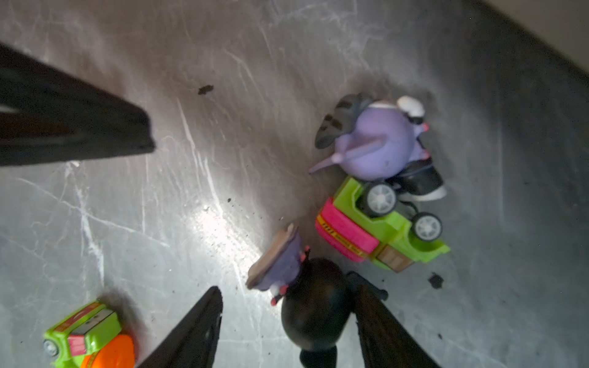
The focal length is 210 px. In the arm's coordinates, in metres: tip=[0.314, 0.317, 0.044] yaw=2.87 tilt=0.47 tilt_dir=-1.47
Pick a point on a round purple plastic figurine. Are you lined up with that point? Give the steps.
Round purple plastic figurine: pixel (376, 140)
Where the gripper would land: (285, 295)
Error right in the picture ≈ 0.036 m
Error up in the picture ≈ 0.064 m
Picture right, in the arm's axes = (cos(yaw), sin(yaw)) = (cos(2.87), sin(2.87)) = (-0.963, 0.268)
Picture up, in the arm's axes = (-sin(yaw), cos(yaw)) = (-0.268, -0.963)
Move = error right · picture right + error up · picture up = 0.036 · (-0.963, 0.268) + 0.064 · (-0.268, -0.963) = (-0.052, -0.052) m
New position = tip + move = (0.314, 0.317) + (-0.052, -0.052) = (0.262, 0.265) m
Length of the move = √((-0.052)² + (-0.052)²) = 0.074 m
Lined up (within 0.02 m)? 0.074 ≥ 0.02, so no
